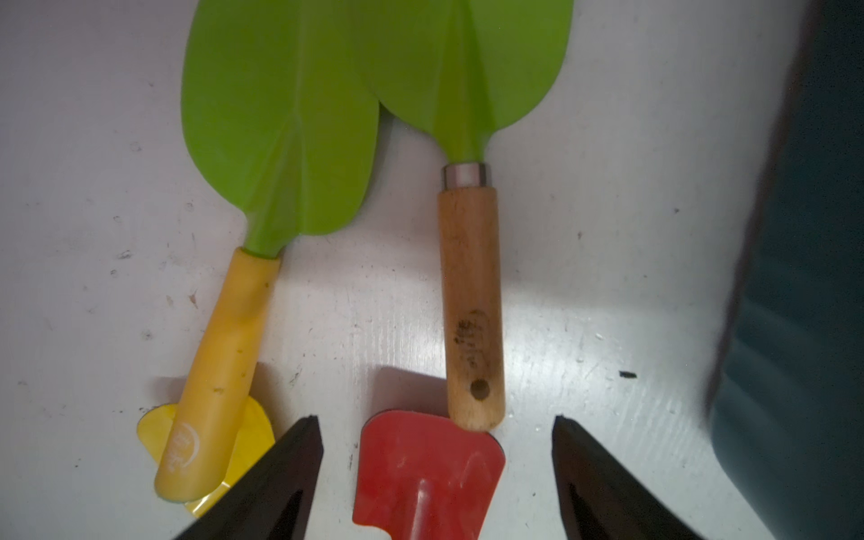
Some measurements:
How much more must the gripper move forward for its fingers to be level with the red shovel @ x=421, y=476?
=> approximately 2.4cm
